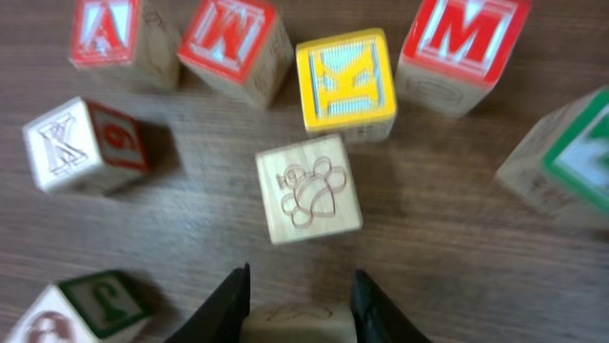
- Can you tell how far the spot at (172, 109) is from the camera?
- 145 mm.
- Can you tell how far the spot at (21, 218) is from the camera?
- 155 mm.
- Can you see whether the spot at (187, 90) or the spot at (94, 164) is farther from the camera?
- The spot at (187, 90).
